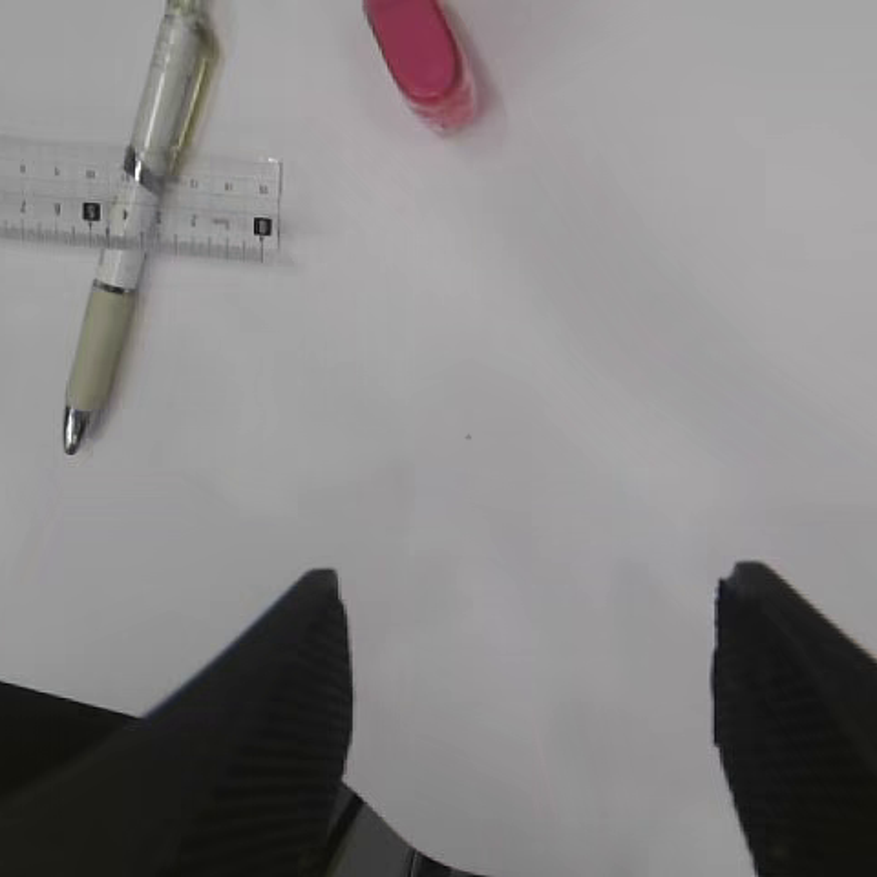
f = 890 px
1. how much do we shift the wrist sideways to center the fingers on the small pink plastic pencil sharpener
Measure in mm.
Left by 22 mm.
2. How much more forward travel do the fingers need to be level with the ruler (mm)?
169 mm.
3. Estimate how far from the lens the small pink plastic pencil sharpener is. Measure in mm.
229 mm.
